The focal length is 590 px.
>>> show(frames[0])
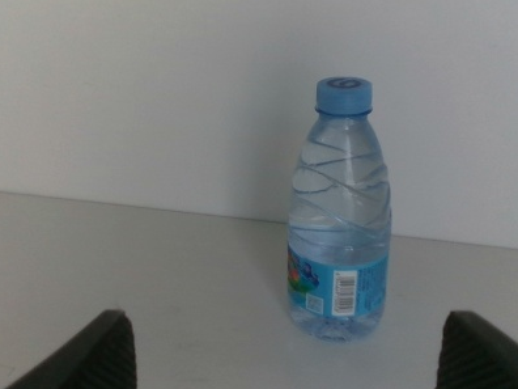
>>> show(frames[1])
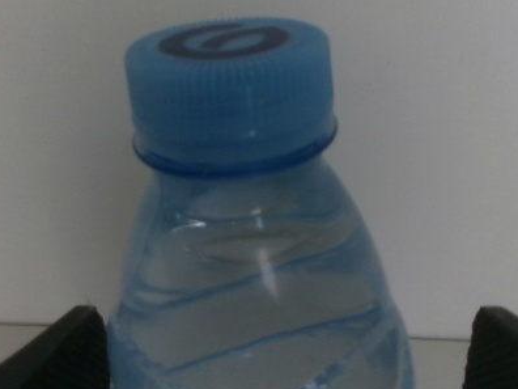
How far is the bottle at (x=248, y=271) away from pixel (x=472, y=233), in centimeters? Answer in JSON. {"answer_cm": 9.3}
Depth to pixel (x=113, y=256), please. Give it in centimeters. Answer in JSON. {"answer_cm": 26.6}
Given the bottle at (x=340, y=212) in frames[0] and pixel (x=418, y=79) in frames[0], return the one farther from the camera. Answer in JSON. {"answer": "pixel (x=418, y=79) in frames[0]"}
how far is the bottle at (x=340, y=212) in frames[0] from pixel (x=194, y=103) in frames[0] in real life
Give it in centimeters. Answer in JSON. {"answer_cm": 19.9}
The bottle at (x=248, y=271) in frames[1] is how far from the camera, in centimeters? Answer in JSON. {"answer_cm": 25.0}
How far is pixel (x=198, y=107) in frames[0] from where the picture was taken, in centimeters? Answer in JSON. {"answer_cm": 49.9}
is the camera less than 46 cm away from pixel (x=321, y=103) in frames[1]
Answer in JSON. {"answer": true}
